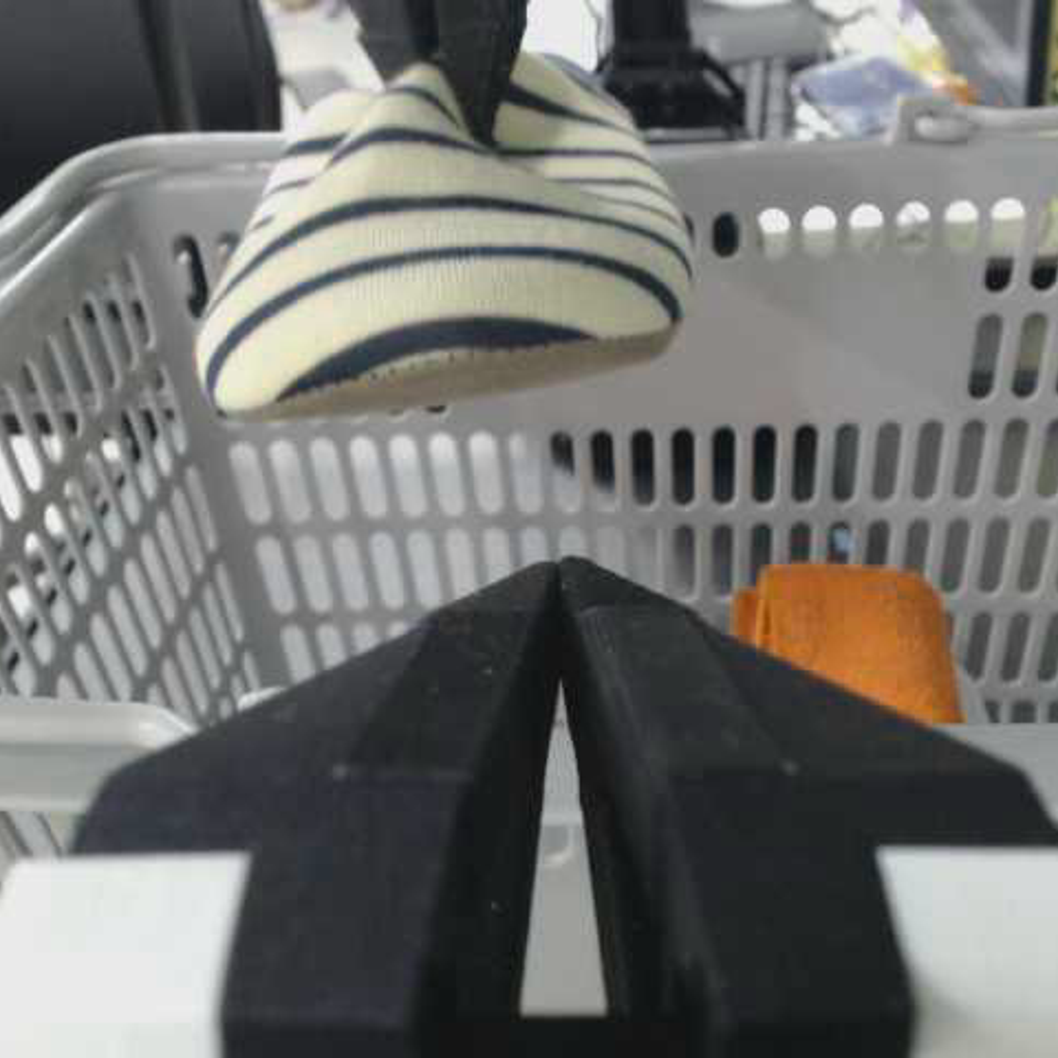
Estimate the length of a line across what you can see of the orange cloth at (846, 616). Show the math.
Actual span: about 6.2 cm
Edge pixels: (761, 577), (954, 665)
Span in pixels = sqrt((954 - 761)^2 + (665 - 577)^2) = 212 px
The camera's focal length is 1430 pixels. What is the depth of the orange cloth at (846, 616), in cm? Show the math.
Distance = focal length * actual span / span in pixels = 1430 * 6.2 / 212 = 41.8 cm
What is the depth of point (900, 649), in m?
0.416
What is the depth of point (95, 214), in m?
0.398
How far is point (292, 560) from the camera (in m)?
0.480
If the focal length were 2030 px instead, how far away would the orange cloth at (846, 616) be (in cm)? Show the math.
Distance = focal length * actual span / span in pixels = 2030 * 6.2 / 212 = 59.4 cm
